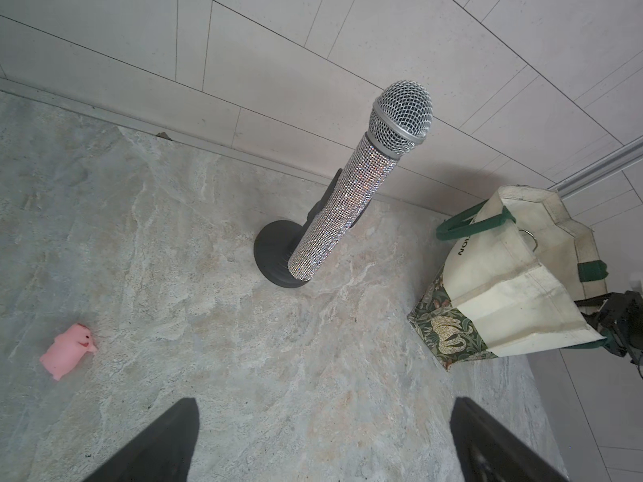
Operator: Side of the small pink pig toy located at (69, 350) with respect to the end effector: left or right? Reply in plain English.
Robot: The side of the gripper that the small pink pig toy located at (69, 350) is on is the left.
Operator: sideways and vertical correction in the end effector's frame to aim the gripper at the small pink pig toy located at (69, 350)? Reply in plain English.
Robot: Aligning the claw with the small pink pig toy located at (69, 350) in the gripper's own frame takes 10.1 in to the left and 4.5 in down.
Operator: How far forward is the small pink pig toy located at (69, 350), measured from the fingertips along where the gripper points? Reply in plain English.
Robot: For the fingertips to be even with the small pink pig toy located at (69, 350), the arm must advance 5.3 in.
